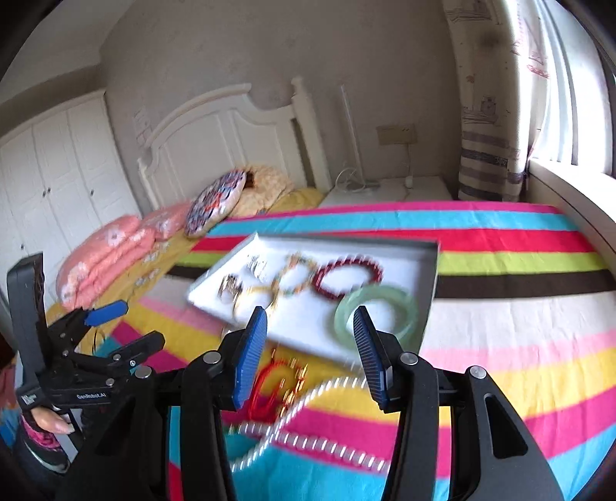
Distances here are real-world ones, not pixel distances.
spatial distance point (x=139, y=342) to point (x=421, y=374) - 0.190 m.
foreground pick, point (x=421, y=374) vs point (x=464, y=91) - Point (x=421, y=374).
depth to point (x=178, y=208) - 1.363 m.
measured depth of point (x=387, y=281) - 0.260 m.
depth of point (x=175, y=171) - 1.412 m.
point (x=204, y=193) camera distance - 1.073 m.
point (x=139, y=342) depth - 0.143 m.
